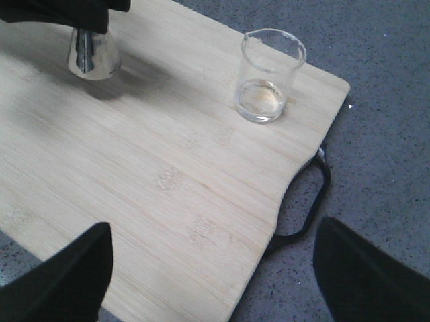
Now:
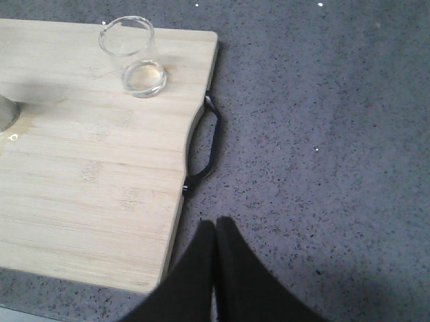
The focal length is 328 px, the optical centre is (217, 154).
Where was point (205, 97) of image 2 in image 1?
[319, 149]
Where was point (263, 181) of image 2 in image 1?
hidden
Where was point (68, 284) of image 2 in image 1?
hidden
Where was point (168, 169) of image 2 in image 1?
[256, 216]
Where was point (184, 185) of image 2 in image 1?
[269, 245]
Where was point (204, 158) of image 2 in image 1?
[295, 219]
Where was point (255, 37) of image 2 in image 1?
[386, 106]
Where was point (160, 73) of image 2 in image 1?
[279, 103]
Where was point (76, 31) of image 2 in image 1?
[201, 23]
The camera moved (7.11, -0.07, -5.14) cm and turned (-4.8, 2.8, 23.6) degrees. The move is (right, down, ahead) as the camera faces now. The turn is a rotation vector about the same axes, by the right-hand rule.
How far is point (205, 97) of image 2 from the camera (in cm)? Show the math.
In image 1: (319, 149)
Lens distortion: small
Corrected for the turn = (319, 149) rotated by (4.8, -2.8, -23.6) degrees = (287, 85)
Parallax in x = 287 − 205 = 82 px
Pixels from centre = 287 − 217 = 70 px
Depth = (focal length × move right − pixels from centre × move ahead) / parallax = (328 × 7.11 − 70 × (-5.14)) / 82 = (2332.08 − (-359.8)) / 82 = 2691.88 / 82 = 32.8 cm
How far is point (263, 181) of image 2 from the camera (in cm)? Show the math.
In image 1: hidden, so can't triangulate
Estimated depth ≈ 29.7 cm
